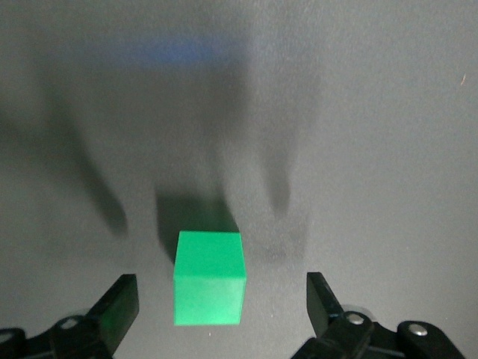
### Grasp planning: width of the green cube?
It measures about 34mm.

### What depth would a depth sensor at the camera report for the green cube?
It's roughly 140mm from the lens.

